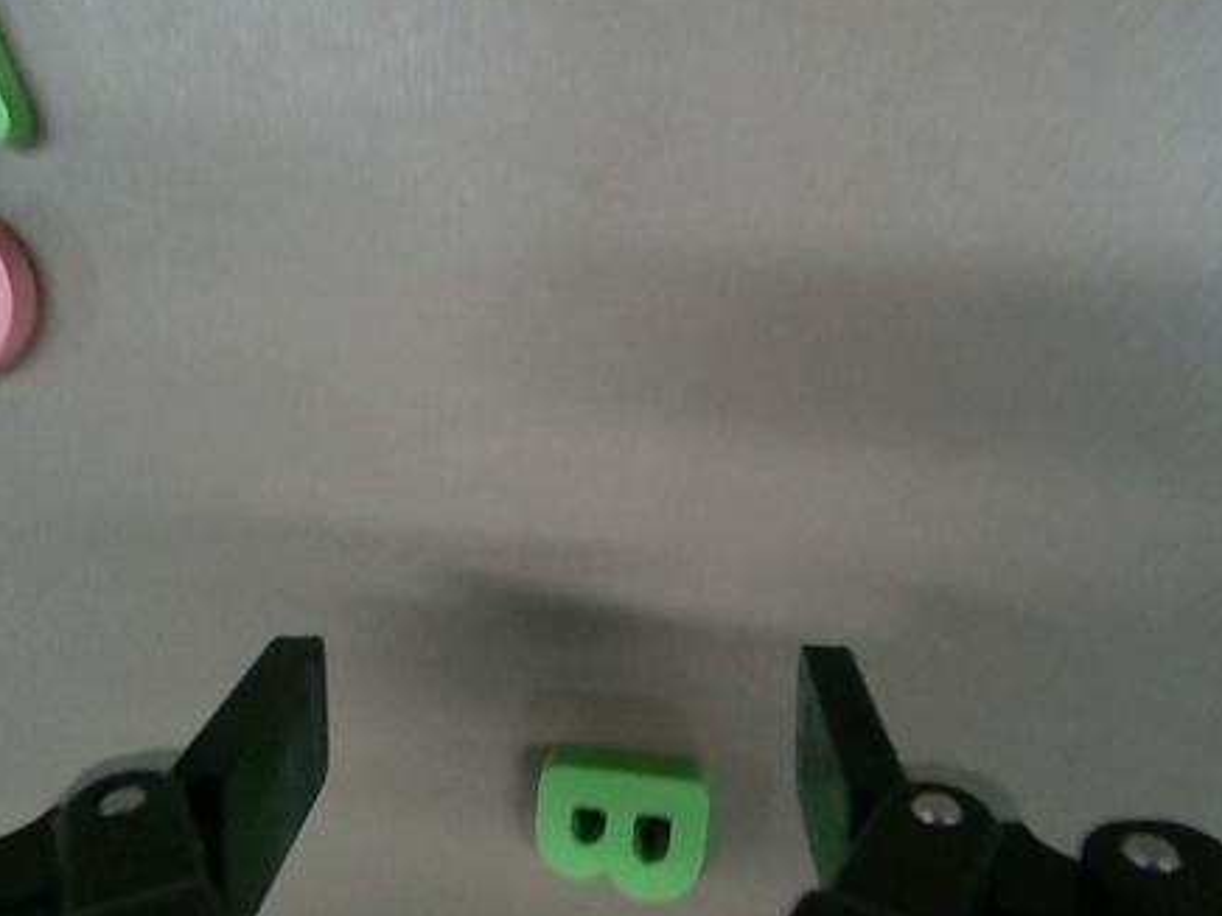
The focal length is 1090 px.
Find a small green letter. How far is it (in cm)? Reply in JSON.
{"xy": [623, 816], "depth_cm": 19.6}
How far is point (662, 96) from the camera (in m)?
0.187
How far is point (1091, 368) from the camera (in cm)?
19.0
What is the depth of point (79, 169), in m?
0.193
